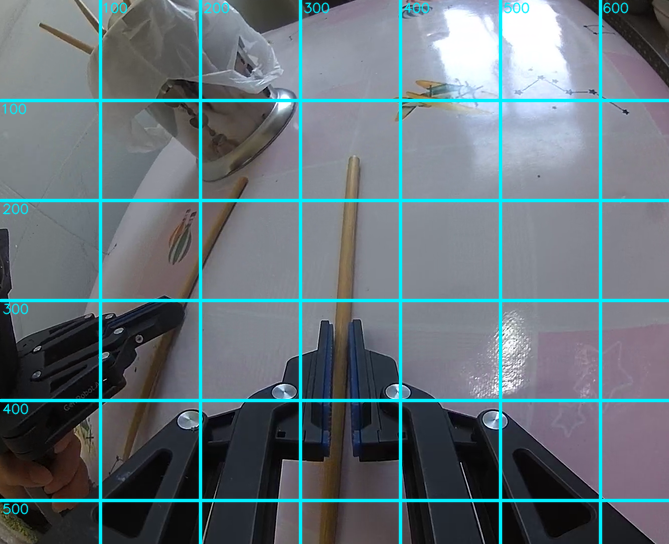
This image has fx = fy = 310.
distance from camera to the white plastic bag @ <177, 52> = 14.1 cm
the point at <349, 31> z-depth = 29.1 cm
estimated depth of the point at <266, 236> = 18.5 cm
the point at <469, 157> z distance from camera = 14.1 cm
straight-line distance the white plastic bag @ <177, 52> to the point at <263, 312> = 17.4 cm
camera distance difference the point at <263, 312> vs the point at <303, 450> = 9.2 cm
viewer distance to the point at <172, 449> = 5.7 cm
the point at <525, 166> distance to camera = 12.3 cm
